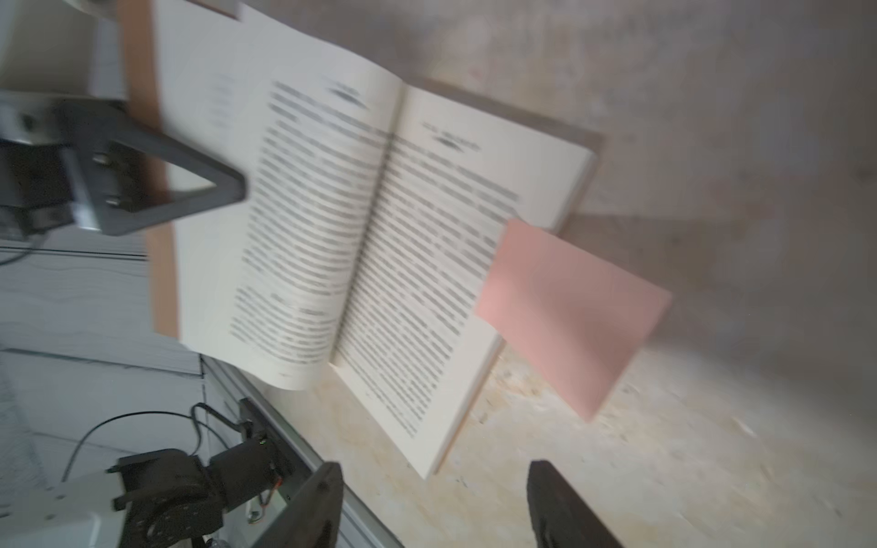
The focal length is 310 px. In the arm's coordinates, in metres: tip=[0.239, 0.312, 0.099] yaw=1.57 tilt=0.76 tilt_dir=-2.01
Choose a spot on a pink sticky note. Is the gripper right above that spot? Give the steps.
Pink sticky note: pixel (573, 311)
Spot straight below the gripper: (543, 368)
Gap right in the image ≈ 0.019 m
Gap up in the image ≈ 0.036 m
Image right, in the arm's axes = (cos(yaw), sin(yaw)) = (cos(1.57), sin(1.57)) = (0.001, 1.000)
Image up, in the arm's axes = (-sin(yaw), cos(yaw)) = (-1.000, 0.001)
Move = gap right · image right + gap up · image up = 0.019 · (0.001, 1.000) + 0.036 · (-1.000, 0.001) = (-0.036, 0.019) m
Goal = tip + move = (0.239, 0.312) + (-0.036, 0.019) = (0.203, 0.331) m
Distance to move = √((-0.036)² + 0.019²) = 0.041 m
Lined up (within 0.02 m)? 0.041 ≥ 0.02, so no
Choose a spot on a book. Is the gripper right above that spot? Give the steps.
Book: pixel (333, 275)
Spot straight below the gripper: (543, 368)
Gap right in the image ≈ -0.130 m
Gap up in the image ≈ 0.037 m
Image right, in the arm's axes = (cos(yaw), sin(yaw)) = (cos(1.57), sin(1.57)) = (0.001, 1.000)
Image up, in the arm's axes = (-sin(yaw), cos(yaw)) = (-1.000, 0.001)
Move = gap right · image right + gap up · image up = -0.130 · (0.001, 1.000) + 0.037 · (-1.000, 0.001) = (-0.037, -0.130) m
Goal = tip + move = (0.239, 0.312) + (-0.037, -0.130) = (0.202, 0.182) m
Distance to move = √((-0.037)² + (-0.130)²) = 0.135 m
Lined up (within 0.02 m)? 0.135 ≥ 0.02, so no
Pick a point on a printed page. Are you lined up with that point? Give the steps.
Printed page: pixel (473, 172)
Spot straight below the gripper: (543, 368)
Gap right in the image ≈ -0.040 m
Gap up in the image ≈ 0.093 m
Image right, in the arm's axes = (cos(yaw), sin(yaw)) = (cos(1.57), sin(1.57)) = (0.001, 1.000)
Image up, in the arm's axes = (-sin(yaw), cos(yaw)) = (-1.000, 0.001)
Move = gap right · image right + gap up · image up = -0.040 · (0.001, 1.000) + 0.093 · (-1.000, 0.001) = (-0.093, -0.040) m
Goal = tip + move = (0.239, 0.312) + (-0.093, -0.040) = (0.146, 0.272) m
Distance to move = √((-0.093)² + (-0.040)²) = 0.101 m
Lined up (within 0.02 m)? 0.101 ≥ 0.02, so no
